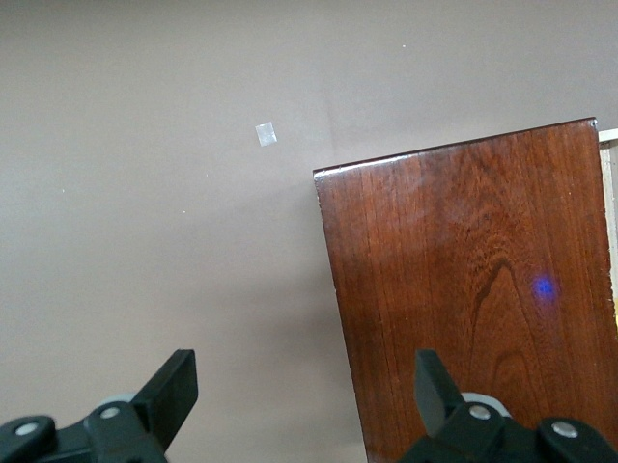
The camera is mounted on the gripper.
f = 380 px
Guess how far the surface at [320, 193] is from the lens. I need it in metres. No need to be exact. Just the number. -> 0.34
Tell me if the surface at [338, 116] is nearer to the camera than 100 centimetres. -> Yes
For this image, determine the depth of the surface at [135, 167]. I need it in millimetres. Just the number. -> 545
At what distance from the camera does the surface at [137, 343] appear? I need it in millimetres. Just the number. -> 576
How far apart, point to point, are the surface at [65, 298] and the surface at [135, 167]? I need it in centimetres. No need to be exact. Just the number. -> 23
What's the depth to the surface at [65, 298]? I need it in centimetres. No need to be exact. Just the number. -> 57
